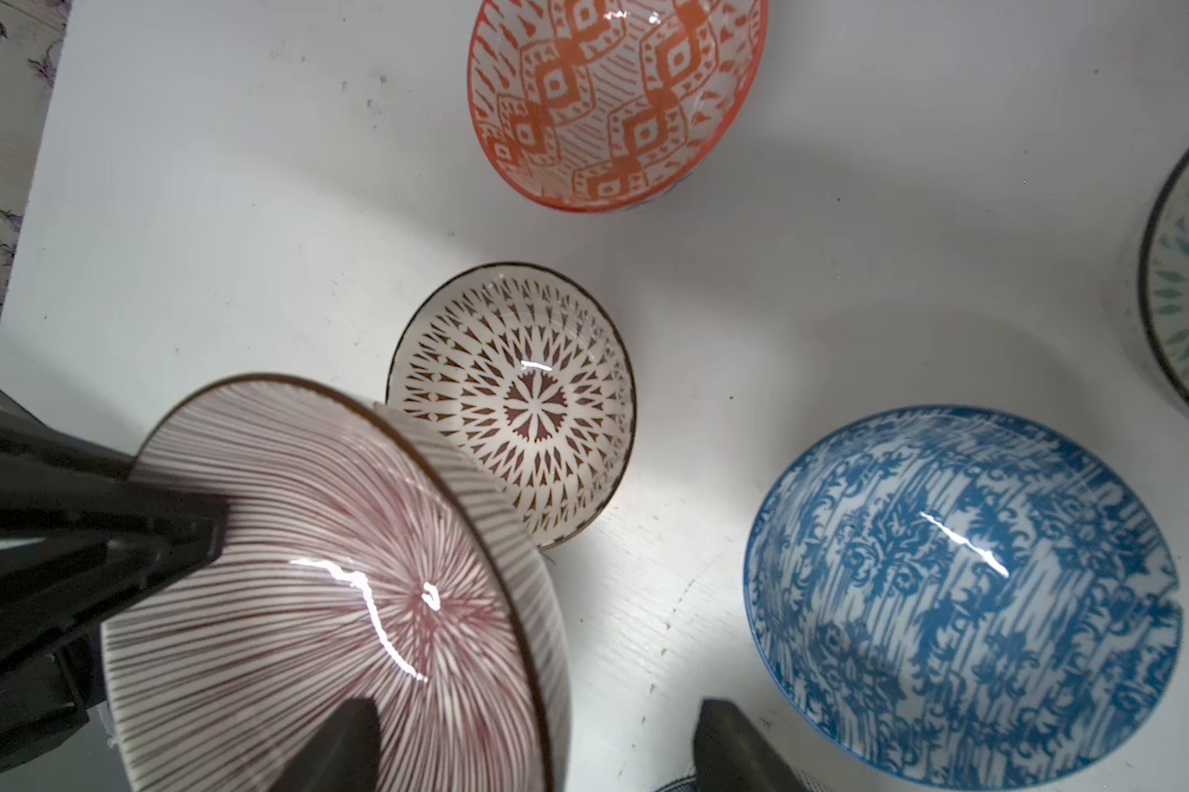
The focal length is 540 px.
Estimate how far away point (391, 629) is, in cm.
15.4
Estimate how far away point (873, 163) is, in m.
0.226
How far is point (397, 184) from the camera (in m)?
0.305
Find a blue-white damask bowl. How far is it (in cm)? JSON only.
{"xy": [964, 610], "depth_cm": 20.8}
